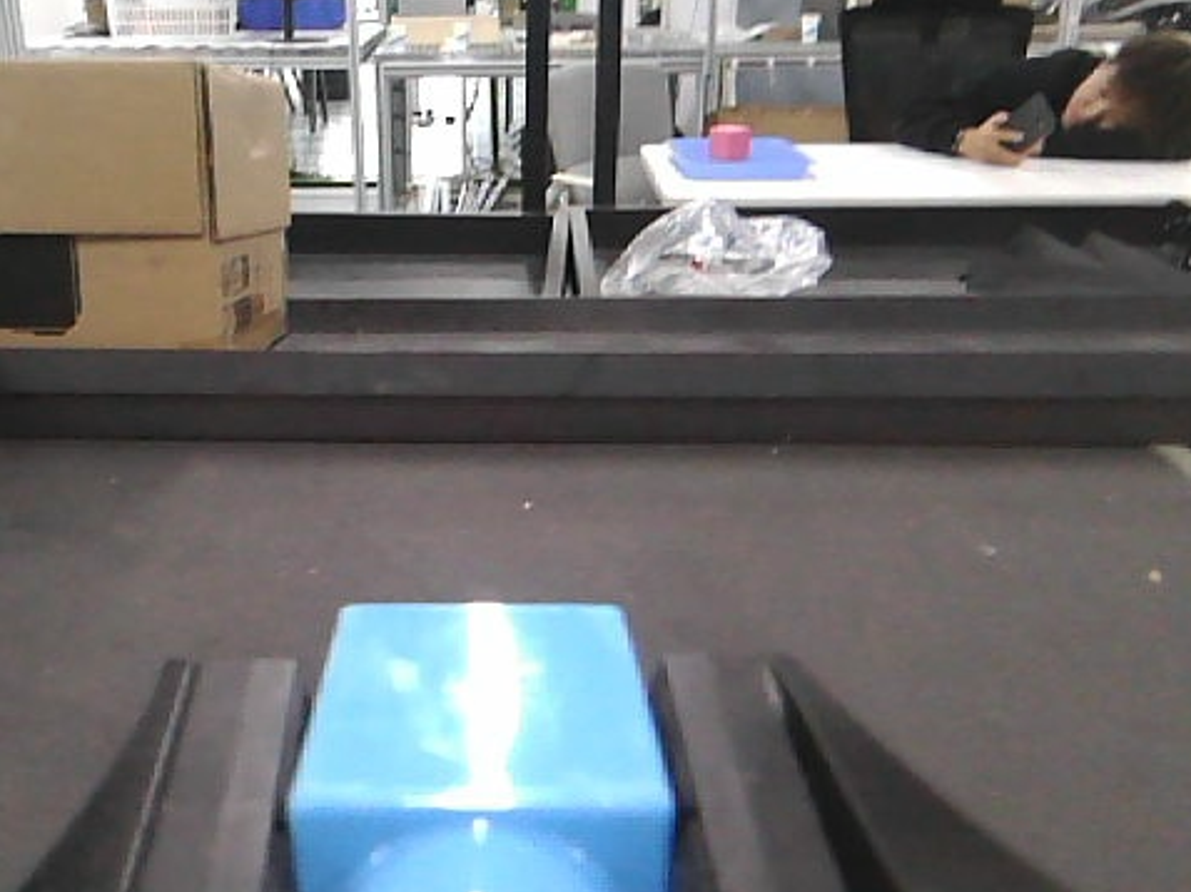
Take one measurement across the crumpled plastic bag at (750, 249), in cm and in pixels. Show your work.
Physical span ≈ 26.2 cm
Opposite edges: (627, 247), (829, 251)
Apparent span = √((829 - 627)² + (251 - 247)²) = 202 px
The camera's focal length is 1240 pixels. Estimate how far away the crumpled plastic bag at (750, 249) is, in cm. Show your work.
Depth = focal length × physical span / apparent span = 1240 × 26.2 / 202 = 160.8 cm
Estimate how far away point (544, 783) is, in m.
0.091
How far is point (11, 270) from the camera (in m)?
0.962
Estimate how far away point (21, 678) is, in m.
0.669
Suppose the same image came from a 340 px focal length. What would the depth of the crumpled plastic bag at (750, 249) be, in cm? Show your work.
Depth = focal length × physical span / apparent span = 340 × 26.2 / 202 = 44.1 cm
